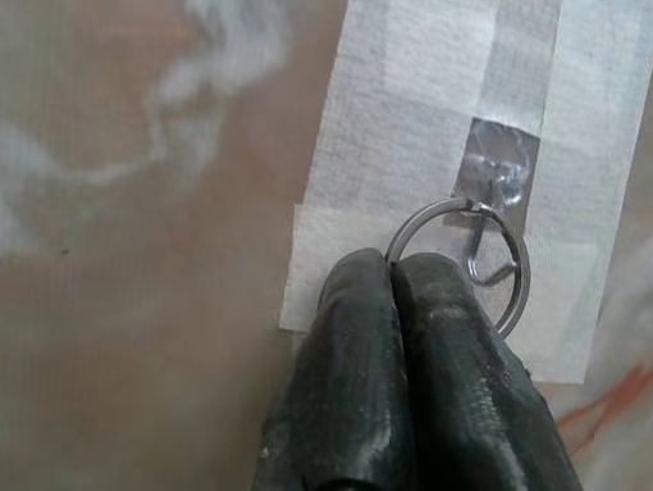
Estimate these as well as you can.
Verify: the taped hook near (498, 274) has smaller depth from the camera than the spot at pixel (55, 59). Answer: No
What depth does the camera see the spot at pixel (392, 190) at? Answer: 0.110 meters.
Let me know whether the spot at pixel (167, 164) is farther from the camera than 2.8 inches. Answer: Yes
